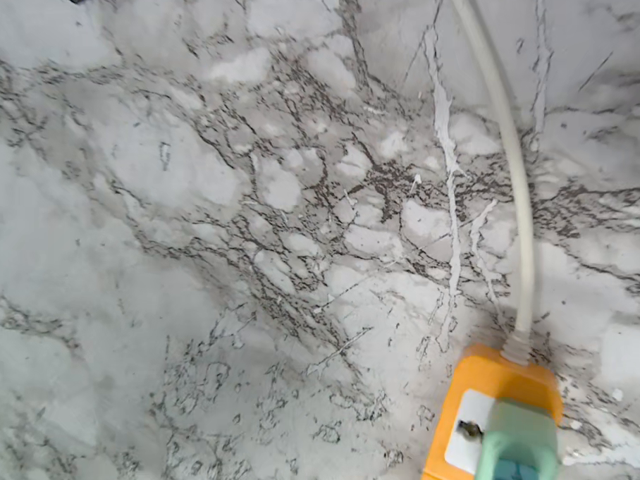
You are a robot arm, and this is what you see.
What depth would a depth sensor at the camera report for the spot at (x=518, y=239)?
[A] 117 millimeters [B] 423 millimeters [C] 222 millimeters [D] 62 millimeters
C
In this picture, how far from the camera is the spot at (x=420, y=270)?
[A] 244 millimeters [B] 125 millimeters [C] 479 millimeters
A
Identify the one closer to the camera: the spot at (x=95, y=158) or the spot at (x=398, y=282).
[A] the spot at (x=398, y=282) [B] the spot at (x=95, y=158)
A
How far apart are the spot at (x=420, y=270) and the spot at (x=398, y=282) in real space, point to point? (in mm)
13 millimeters.
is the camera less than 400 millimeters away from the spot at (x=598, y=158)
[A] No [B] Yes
B
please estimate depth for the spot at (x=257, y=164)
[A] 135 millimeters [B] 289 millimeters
B
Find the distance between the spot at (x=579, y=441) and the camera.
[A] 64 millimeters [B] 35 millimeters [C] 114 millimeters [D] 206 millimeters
D
